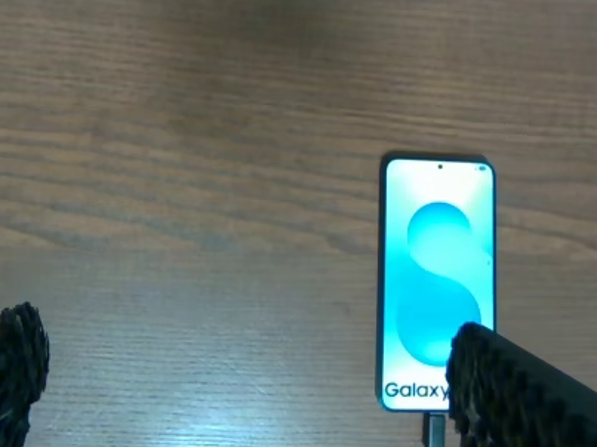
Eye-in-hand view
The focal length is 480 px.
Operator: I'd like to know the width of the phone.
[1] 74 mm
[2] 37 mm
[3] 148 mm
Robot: [1] 74 mm
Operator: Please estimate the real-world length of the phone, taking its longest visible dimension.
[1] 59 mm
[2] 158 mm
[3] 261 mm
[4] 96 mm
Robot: [2] 158 mm
